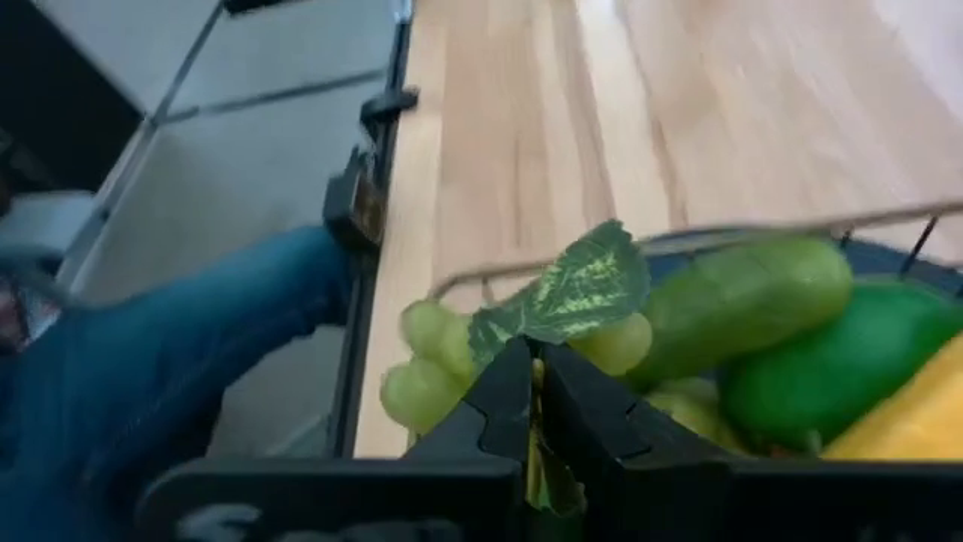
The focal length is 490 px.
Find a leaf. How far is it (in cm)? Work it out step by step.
Pixel: (590, 288)
Edge pixels: (477, 362), (641, 253)
Apparent size = sqrt((641 - 477)**2 + (362 - 253)**2) = 197 px
Physical size ~ 4.9 cm
Depth = focal length * physical size / apparent size = 490 * 4.9 / 197 = 12.2 cm
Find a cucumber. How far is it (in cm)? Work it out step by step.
Pixel: (763, 288)
Edge pixels: (710, 253), (749, 351)
Apparent size = sqrt((749 - 710)**2 + (351 - 253)**2) = 105 px
Physical size ~ 3.7 cm
Depth = focal length * physical size / apparent size = 490 * 3.7 / 105 = 17.3 cm
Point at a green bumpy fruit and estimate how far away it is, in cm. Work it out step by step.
Pixel: (801, 389)
Edge pixels: (743, 430), (934, 293)
Apparent size = sqrt((934 - 743)**2 + (430 - 293)**2) = 235 px
Physical size ~ 8.0 cm
Depth = focal length * physical size / apparent size = 490 * 8.0 / 235 = 16.7 cm
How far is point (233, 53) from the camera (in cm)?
232.2
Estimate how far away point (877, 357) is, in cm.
15.6
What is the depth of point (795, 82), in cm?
37.9
